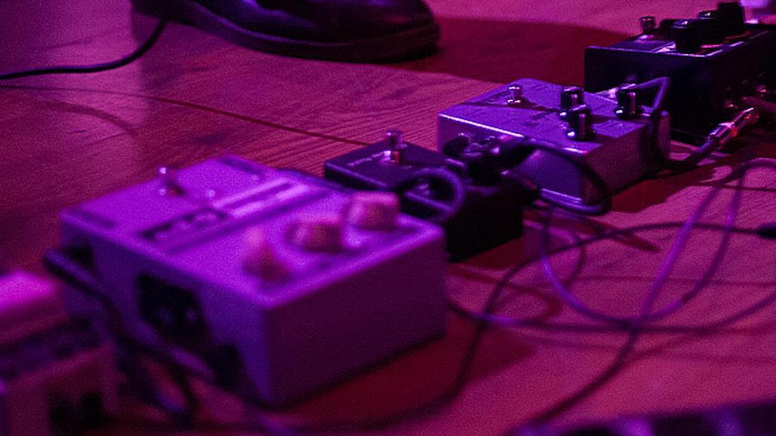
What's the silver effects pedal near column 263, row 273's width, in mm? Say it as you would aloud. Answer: one hundred ten millimetres
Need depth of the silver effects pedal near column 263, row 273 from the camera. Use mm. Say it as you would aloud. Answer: nine hundred sixty-six millimetres
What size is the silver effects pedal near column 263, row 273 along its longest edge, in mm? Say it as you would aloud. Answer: one hundred eighty-eight millimetres
